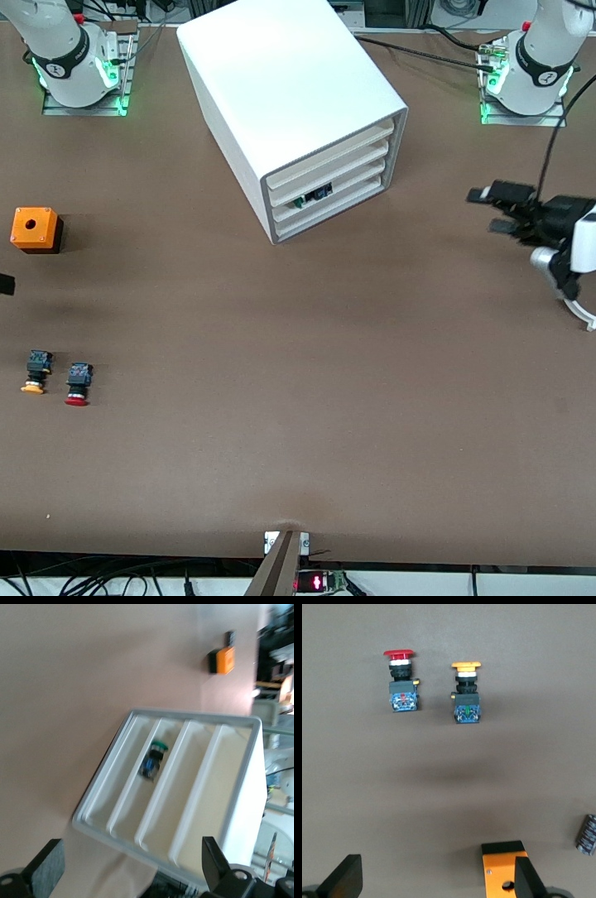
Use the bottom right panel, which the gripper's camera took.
So how far away from us is the orange-capped button seen at (467, 692) in this picture, in m? Answer in a sentence.
Answer:
It's about 0.350 metres away.
So how far away from us is the red-capped button seen at (402, 682) in this picture, in m? Answer in a sentence.
Answer:
It's about 0.342 metres away.
So how far away from us is the orange box seen at (504, 882) in this picture, in m? Answer in a sentence.
Answer:
It's about 0.406 metres away.
So how far away from us is the small black cylinder seen at (591, 835) in this picture, in m? Answer in a sentence.
Answer:
It's about 0.425 metres away.
